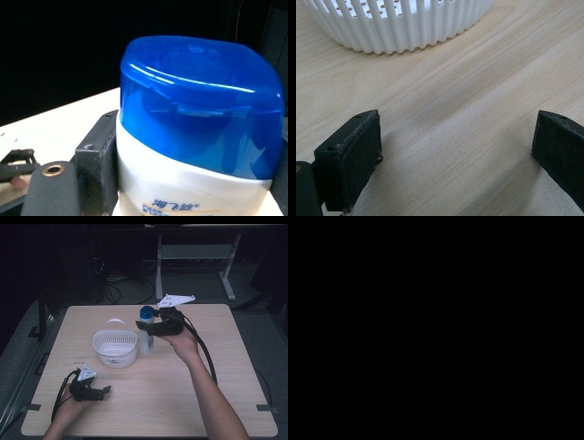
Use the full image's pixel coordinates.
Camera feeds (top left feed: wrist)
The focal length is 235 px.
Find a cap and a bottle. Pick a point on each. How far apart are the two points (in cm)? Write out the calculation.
Cap: at (198, 103), depth ≈ 6.0 cm
Bottle: at (182, 205), depth ≈ 7.1 cm
Difference in the image plane ≈ 3.1 cm
Depth difference = 7.1 − 6.0 = 1.1 cm
Straight-line distance = √(difference in the image plane² + depth difference²) = √(3.1² + 1.1²) = 3.3 cm
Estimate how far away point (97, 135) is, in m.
0.077
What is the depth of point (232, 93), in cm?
6.0
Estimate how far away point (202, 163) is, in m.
0.066
